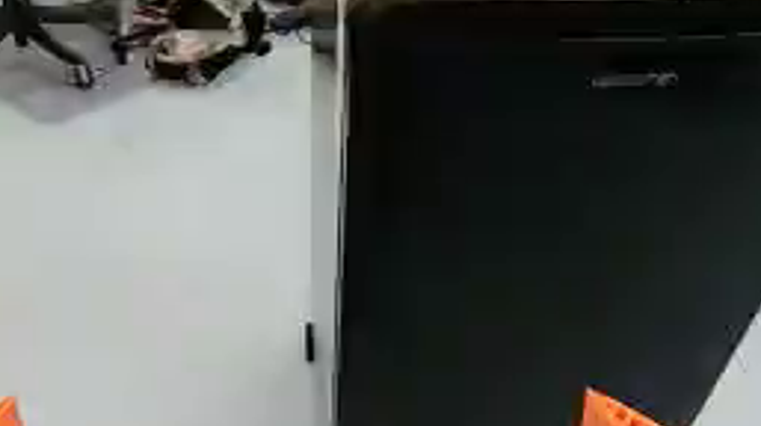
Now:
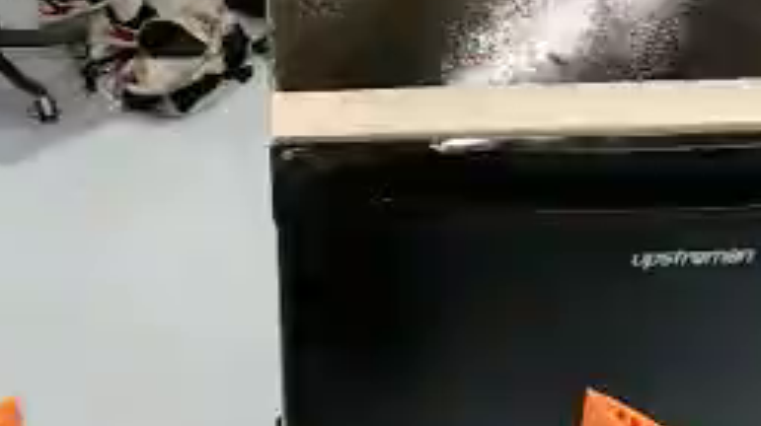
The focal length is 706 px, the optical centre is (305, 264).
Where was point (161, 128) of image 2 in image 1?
[189, 94]
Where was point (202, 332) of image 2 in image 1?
[235, 261]
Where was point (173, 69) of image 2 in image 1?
[200, 40]
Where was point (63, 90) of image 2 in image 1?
[99, 60]
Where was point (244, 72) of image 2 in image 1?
[262, 47]
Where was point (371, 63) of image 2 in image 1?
out of view
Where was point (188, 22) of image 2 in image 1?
out of view
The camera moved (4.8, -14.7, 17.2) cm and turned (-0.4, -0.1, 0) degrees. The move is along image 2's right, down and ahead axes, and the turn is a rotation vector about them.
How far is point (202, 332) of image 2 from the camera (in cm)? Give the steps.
Match in image 1: (235, 261)
Lens distortion: small
Without the rotation = (235, 261) rotated by (0.4, 0.1, 0) degrees = (236, 256)
Disparity in y = 256 - 332 = -76 px
Pixels from centre = 256 - 264 = -8 px
Depth = (focal length * move down - pixels from centre * move ahead) / disparity = (706 * (-14.7) - (-8) * 17.2) / (-76) = (-10378.2 - (-137.6)) / (-76) = -10240.6 / (-76) = 134.7 cm
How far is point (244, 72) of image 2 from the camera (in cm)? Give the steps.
Match in image 1: (262, 47)
Lens distortion: small
Without the rotation = (262, 47) rotated by (0.4, 0.1, 0) degrees = (263, 42)
Disparity in y = 42 - 72 = -30 px
Pixels from centre = 42 - 264 = -222 px
Depth = (focal length * move down - pixels from centre * move ahead) / disparity = (706 * (-14.7) - (-222) * 17.2) / (-30) = (-10378.2 - (-3818.4)) / (-30) = -6559.8 / (-30) = 218.7 cm
